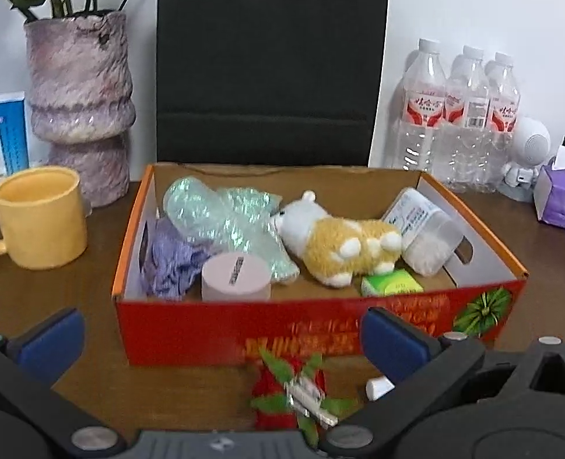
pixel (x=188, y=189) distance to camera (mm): 408
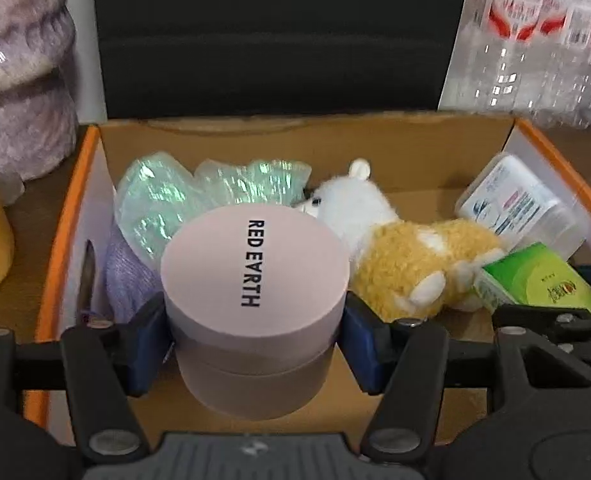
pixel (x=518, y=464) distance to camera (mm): 55
